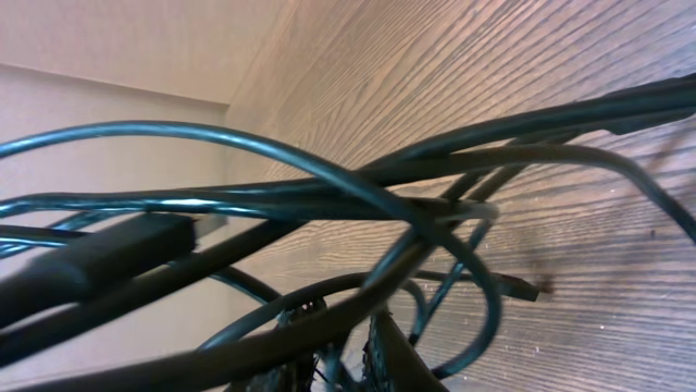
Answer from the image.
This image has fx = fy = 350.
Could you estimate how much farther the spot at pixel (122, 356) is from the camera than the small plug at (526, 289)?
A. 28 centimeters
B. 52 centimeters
B.
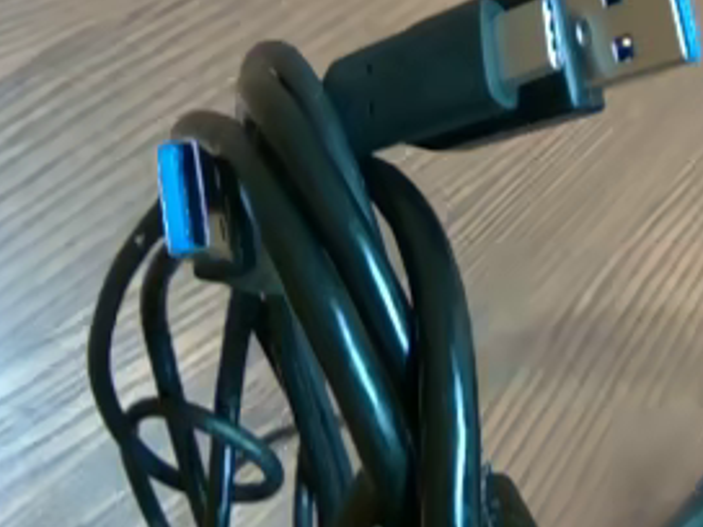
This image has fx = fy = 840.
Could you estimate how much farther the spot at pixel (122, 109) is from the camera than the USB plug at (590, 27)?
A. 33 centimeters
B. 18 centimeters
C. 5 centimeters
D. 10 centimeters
A.
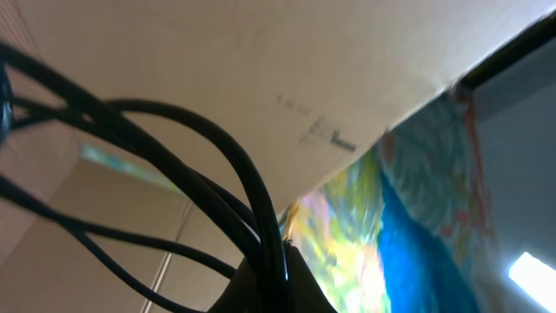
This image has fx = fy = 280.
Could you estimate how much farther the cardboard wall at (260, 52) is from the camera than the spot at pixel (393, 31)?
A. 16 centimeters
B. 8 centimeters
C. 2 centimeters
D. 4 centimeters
B.
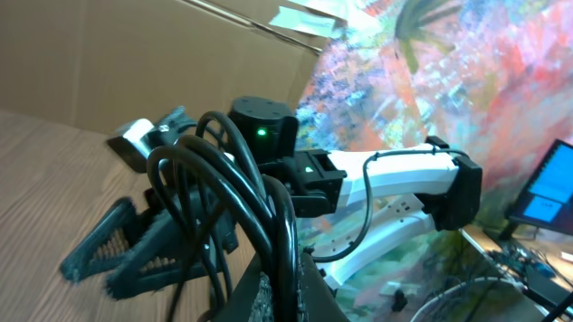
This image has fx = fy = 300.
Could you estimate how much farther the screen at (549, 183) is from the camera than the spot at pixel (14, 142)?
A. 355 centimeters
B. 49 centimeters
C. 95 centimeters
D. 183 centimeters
B.
